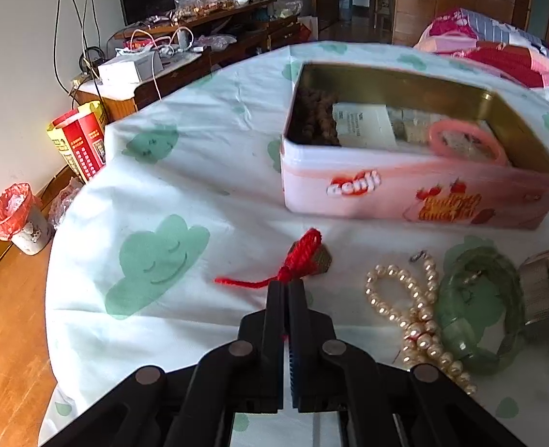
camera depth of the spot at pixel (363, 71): 24.4 centimeters
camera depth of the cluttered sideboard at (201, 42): 115.6 centimeters
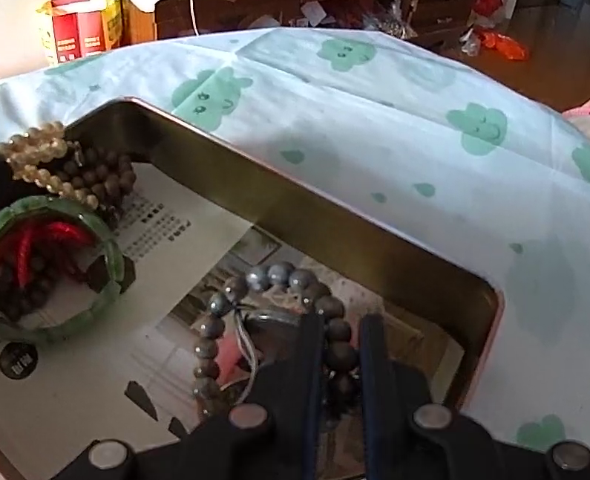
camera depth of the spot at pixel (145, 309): 18.6 centimeters
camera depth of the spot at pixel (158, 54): 31.4 centimeters
